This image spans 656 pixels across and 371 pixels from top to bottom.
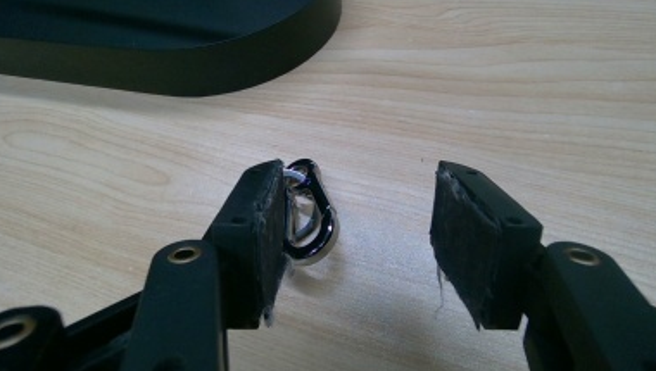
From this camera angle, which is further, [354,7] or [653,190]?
[354,7]

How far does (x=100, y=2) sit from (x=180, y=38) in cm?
8.8

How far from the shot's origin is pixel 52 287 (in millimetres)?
141

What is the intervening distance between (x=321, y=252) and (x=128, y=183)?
0.10m

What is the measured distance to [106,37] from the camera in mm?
235

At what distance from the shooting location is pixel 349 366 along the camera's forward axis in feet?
0.38

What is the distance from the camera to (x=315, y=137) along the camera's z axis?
0.17 meters

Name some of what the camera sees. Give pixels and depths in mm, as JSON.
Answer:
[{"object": "small shiny metal clasp", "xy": [309, 213], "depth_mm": 149}]

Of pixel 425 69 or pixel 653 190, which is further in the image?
pixel 425 69

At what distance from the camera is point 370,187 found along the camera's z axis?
0.508 feet

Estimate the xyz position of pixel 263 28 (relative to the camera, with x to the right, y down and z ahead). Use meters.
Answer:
(-0.030, -0.074, 0.174)

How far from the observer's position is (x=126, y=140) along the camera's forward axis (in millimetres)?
183

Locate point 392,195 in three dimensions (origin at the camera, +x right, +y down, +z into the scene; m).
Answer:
(0.026, 0.004, 0.151)

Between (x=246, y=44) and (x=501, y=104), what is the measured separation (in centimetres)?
12.4

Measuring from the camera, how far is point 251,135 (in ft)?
0.58

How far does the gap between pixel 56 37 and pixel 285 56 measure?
0.542 feet

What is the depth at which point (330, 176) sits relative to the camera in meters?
0.16

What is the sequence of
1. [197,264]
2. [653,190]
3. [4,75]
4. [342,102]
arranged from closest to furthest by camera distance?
[197,264], [653,190], [342,102], [4,75]
